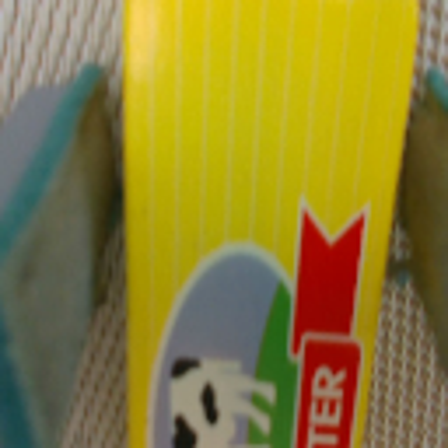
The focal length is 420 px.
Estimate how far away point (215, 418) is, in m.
0.048
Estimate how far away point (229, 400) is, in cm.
4.8
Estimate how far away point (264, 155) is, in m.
0.043
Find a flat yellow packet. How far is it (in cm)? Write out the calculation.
Position in the image: (264, 159)
Edges: (127, 224), (390, 224)
Apparent size = 390 − 127 = 263 px
True size ≈ 2.7 cm
Depth = focal length × true size ÷ apparent size = 420 × 2.7 ÷ 263 = 4.3 cm
